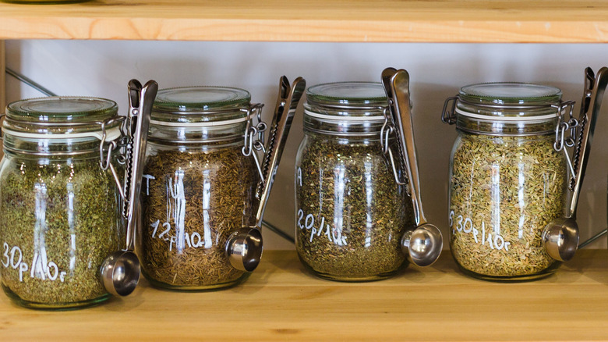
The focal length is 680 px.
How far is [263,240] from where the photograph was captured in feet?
3.18

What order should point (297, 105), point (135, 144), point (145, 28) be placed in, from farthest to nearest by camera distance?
point (297, 105) → point (135, 144) → point (145, 28)

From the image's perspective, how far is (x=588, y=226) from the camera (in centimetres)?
96

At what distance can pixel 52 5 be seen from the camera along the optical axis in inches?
26.8

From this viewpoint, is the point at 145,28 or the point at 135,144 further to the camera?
the point at 135,144

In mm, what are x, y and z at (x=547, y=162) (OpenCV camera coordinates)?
(274, -9, 769)

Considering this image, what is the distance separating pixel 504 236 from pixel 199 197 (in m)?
0.35

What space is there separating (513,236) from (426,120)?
215 mm

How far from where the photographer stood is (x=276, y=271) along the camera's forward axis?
86 centimetres

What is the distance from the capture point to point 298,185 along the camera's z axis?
0.82 meters

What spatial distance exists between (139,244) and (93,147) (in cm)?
13

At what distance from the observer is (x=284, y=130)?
0.82 m

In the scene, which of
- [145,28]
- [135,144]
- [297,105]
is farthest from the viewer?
[297,105]

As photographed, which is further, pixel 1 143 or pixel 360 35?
pixel 1 143

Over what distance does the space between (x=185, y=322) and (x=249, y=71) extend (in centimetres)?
36

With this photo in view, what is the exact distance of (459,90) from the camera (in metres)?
0.86

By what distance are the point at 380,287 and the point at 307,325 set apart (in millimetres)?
130

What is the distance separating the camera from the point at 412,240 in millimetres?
785

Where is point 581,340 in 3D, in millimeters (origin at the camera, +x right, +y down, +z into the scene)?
(273, 166, 670)

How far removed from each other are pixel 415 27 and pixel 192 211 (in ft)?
1.03

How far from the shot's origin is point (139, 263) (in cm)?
75

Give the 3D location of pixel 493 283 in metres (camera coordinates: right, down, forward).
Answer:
(0.23, 0.13, 0.81)
